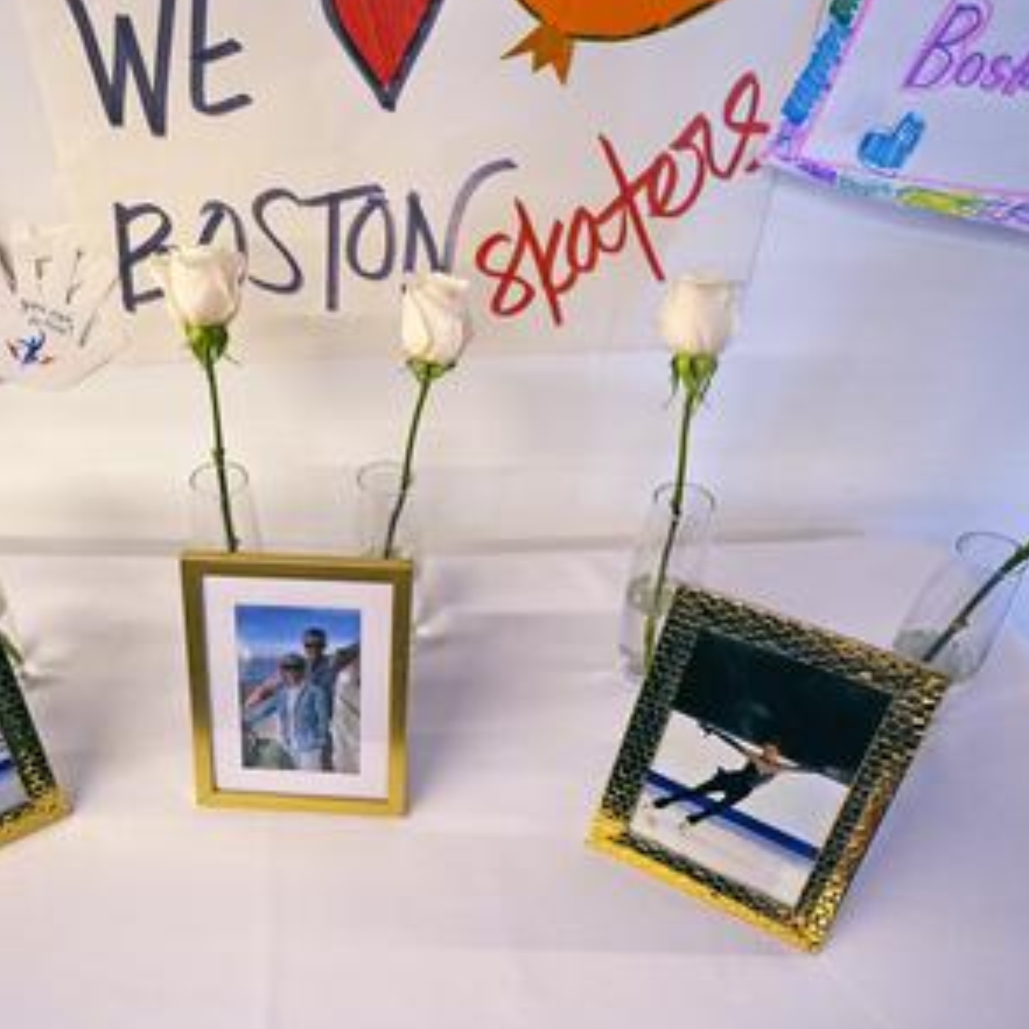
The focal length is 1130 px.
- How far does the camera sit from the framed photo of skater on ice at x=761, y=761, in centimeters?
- About 75 centimeters from the camera.
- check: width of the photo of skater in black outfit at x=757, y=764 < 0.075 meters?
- no
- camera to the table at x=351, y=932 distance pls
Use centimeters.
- The table at x=351, y=932 sits about 77 centimeters away.
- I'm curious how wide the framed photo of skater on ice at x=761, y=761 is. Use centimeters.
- 18 centimeters wide.
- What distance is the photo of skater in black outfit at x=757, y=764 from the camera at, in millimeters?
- I'd say 755 millimeters.
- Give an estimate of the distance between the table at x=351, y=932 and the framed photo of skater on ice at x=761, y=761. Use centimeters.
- The distance is about 30 centimeters.
